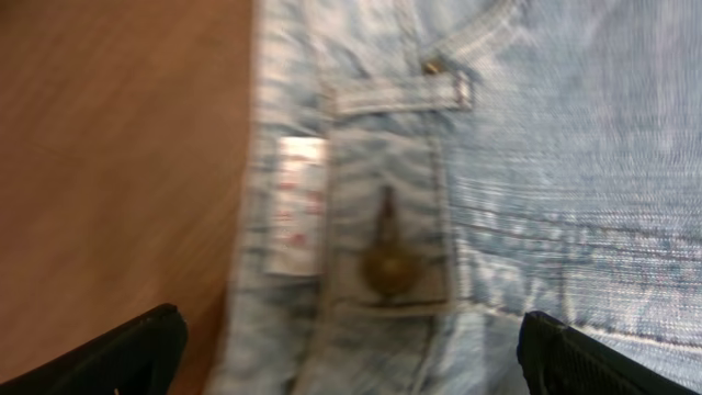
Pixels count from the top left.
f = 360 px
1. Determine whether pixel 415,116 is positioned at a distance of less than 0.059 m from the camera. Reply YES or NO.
NO
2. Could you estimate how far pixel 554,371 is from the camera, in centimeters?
8.0
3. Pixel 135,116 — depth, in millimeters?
149
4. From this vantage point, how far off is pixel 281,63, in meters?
0.145
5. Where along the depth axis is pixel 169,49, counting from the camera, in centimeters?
15.0
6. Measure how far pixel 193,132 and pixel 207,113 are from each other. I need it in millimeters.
10
